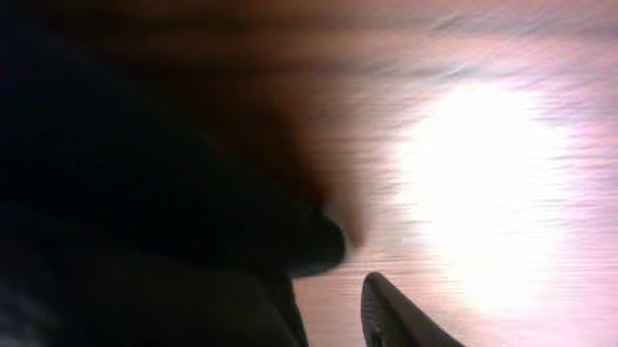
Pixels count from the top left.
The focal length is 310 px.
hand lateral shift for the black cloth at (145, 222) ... left: 0.04 m
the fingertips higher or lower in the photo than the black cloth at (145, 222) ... lower
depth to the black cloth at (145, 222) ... 0.07 m
